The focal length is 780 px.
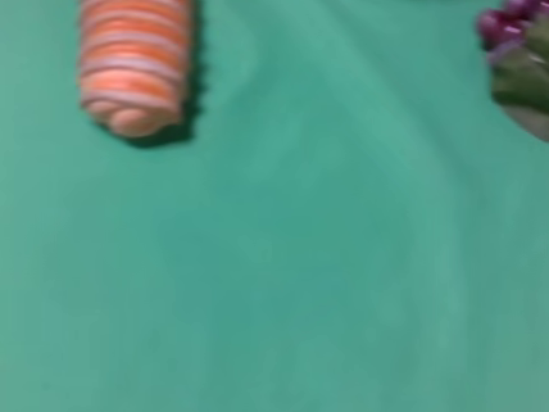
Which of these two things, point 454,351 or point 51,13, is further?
point 51,13

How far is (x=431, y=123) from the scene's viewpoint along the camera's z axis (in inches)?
16.36

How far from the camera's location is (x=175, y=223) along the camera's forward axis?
1.235ft

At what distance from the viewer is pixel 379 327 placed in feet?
1.166

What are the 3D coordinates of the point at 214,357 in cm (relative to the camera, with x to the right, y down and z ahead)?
(-2.6, 6.7, 34.3)

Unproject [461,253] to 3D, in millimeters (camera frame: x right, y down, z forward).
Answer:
(89, 23, 378)

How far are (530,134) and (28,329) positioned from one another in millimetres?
271

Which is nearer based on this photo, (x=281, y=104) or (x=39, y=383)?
(x=39, y=383)

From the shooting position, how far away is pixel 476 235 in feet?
1.257

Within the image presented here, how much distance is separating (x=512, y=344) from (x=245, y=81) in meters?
0.191

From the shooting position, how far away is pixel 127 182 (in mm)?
387

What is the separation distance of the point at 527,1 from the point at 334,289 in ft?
0.607

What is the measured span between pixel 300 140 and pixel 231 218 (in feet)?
0.195

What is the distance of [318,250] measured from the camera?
1.226 ft

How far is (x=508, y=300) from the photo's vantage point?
367 mm

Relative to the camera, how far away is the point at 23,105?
0.407 metres

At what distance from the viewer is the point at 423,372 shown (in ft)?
1.134

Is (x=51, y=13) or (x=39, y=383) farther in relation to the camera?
(x=51, y=13)

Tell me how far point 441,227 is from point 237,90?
5.13 inches

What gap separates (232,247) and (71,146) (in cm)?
10.1

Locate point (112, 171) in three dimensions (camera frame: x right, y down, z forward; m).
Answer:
(-0.082, -0.017, 0.390)
